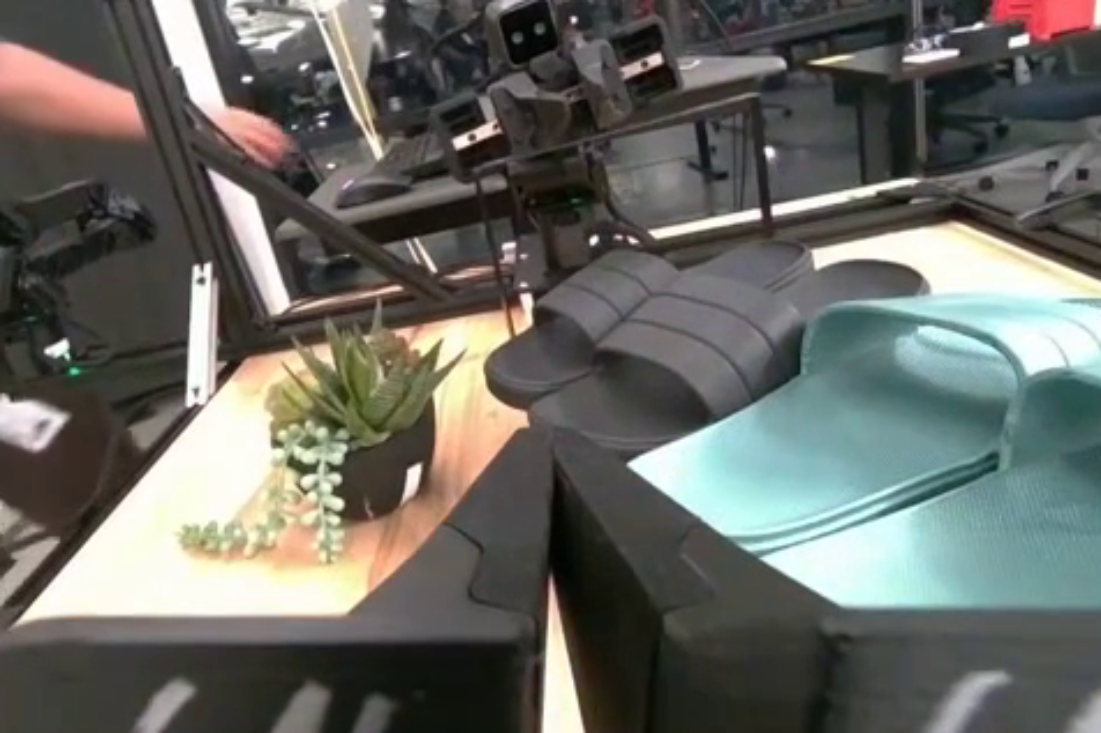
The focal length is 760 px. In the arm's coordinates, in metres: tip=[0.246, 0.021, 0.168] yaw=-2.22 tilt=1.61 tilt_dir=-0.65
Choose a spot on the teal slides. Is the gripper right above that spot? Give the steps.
Teal slides: pixel (977, 421)
Where the gripper would land: below the picture
Offset right in the picture ≈ 0.163 m
Offset up in the picture ≈ 0.169 m
Picture right, in the arm's axes = (cos(yaw), sin(yaw)) = (cos(-2.22), sin(-2.22)) = (-0.605, -0.797)
Picture up, in the arm's axes = (-sin(yaw), cos(yaw)) = (0.797, -0.605)
Move = offset right × picture right + offset up × picture up = 0.163 × (-0.605, -0.797) + 0.169 × (0.797, -0.605) = (0.036, -0.232) m
Target = tip + move = (0.246, 0.021) + (0.036, -0.232) = (0.282, -0.211) m
Distance to move = √(0.036² + (-0.232)²) = 0.235 m
Lined up (within 0.02 m)? 0.235 ≥ 0.02, so no
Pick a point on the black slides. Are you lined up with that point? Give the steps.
Black slides: pixel (676, 329)
Where the gripper would land: below the picture
Offset right in the picture ≈ 0.070 m
Offset up in the picture ≈ 0.257 m
Picture right, in the arm's axes = (cos(yaw), sin(yaw)) = (cos(-2.22), sin(-2.22)) = (-0.605, -0.797)
Picture up, in the arm's axes = (-sin(yaw), cos(yaw)) = (0.797, -0.605)
Move = offset right × picture right + offset up × picture up = 0.070 × (-0.605, -0.797) + 0.257 × (0.797, -0.605) = (0.162, -0.211) m
Target = tip + move = (0.246, 0.021) + (0.162, -0.211) = (0.408, -0.190) m
Distance to move = √(0.162² + (-0.211)²) = 0.266 m
Lined up (within 0.02 m)? 0.266 ≥ 0.02, so no
